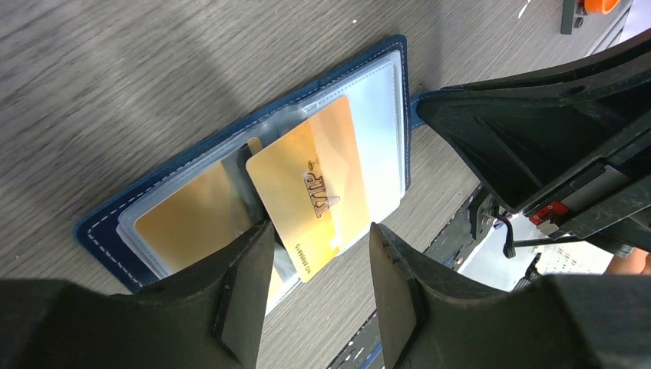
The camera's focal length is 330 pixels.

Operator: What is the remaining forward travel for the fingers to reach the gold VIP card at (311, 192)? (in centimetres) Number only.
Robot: 1.5
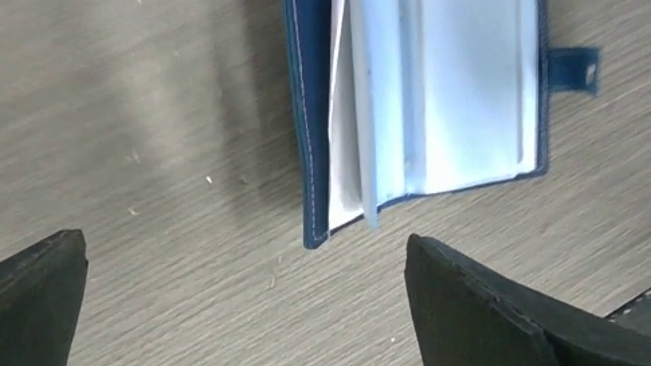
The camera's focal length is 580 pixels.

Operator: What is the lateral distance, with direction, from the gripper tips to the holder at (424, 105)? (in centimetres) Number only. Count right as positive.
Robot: 8.0
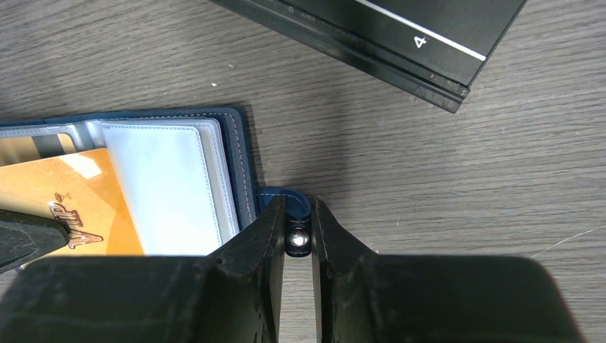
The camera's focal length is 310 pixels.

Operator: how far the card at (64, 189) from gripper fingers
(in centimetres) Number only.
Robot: 11.7
